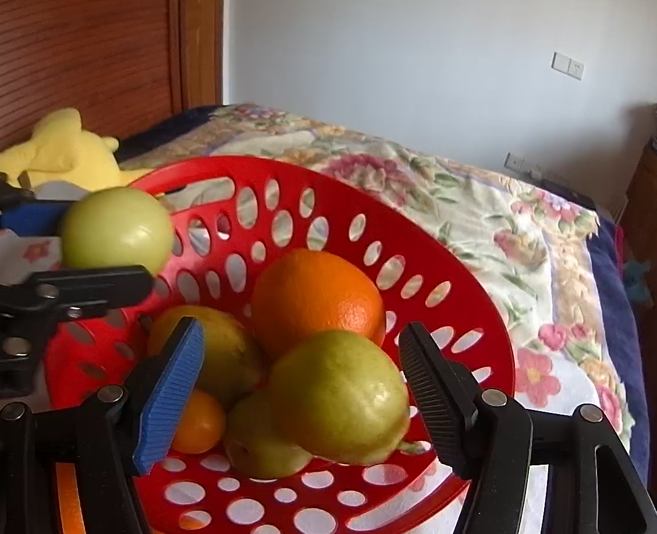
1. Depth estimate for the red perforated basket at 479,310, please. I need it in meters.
Depth: 0.182 m.
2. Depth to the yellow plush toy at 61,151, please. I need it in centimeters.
That's 49.5 cm.
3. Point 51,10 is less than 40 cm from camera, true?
No
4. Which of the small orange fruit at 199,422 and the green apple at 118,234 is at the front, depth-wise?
The green apple, it seems.
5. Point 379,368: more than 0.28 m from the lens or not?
No
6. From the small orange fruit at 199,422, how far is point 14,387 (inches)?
Straight line: 3.7 in.
